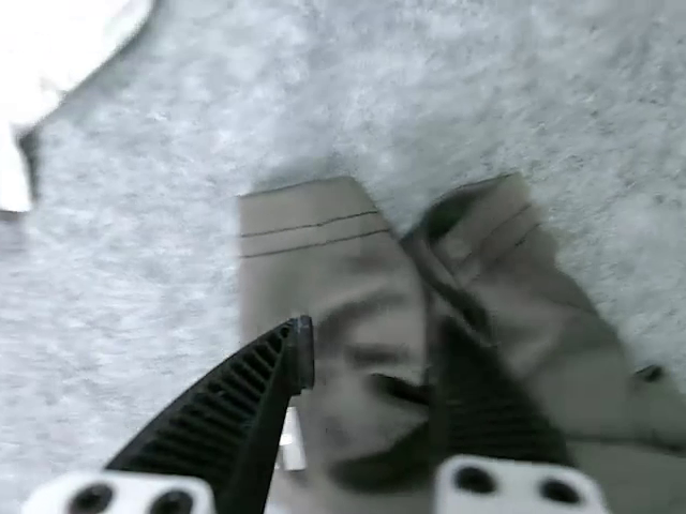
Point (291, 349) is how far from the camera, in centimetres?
11.6
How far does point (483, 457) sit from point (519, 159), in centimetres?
9.9
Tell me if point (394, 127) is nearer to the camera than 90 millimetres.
no
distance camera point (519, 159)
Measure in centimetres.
15.0
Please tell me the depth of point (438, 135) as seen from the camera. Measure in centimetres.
14.6
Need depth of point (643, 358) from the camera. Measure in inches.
7.0
